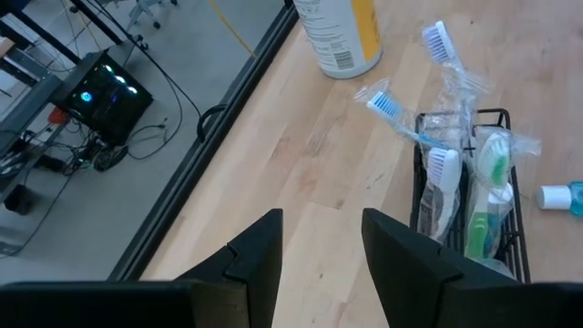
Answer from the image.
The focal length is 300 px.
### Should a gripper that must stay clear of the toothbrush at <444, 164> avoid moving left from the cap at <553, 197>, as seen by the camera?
yes

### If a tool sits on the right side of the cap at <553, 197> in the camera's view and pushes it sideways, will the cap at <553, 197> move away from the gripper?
no

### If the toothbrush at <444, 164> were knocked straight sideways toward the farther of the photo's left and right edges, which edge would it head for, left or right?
left

